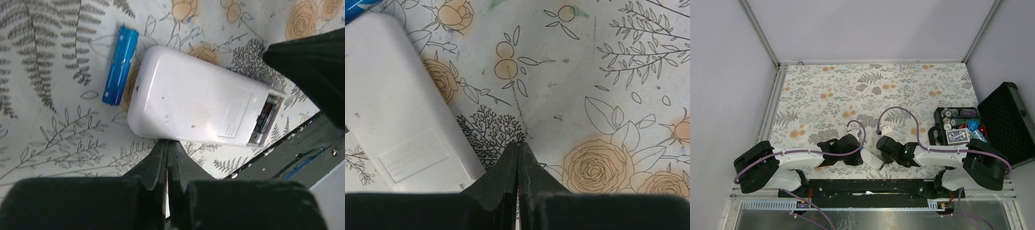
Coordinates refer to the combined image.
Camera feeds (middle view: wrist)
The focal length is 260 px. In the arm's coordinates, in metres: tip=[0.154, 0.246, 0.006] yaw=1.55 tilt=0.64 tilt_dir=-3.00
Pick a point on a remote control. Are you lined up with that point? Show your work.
Remote control: pixel (391, 119)
Going straight down, the gripper lands at: (519, 146)
Offset right in the picture ≈ -0.065 m
Offset up in the picture ≈ 0.020 m
Picture right, in the arm's axes = (cos(yaw), sin(yaw)) = (cos(1.55), sin(1.55)) = (0.021, 1.000)
Picture up, in the arm's axes = (-sin(yaw), cos(yaw)) = (-1.000, 0.021)
Move = offset right × picture right + offset up × picture up = -0.065 × (0.021, 1.000) + 0.020 × (-1.000, 0.021) = (-0.021, -0.065) m
Target = tip + move = (0.154, 0.246) + (-0.021, -0.065) = (0.133, 0.181) m
Length of the move = √((-0.021)² + (-0.065)²) = 0.068 m
Lined up (within 0.02 m)? 0.068 ≥ 0.02, so no
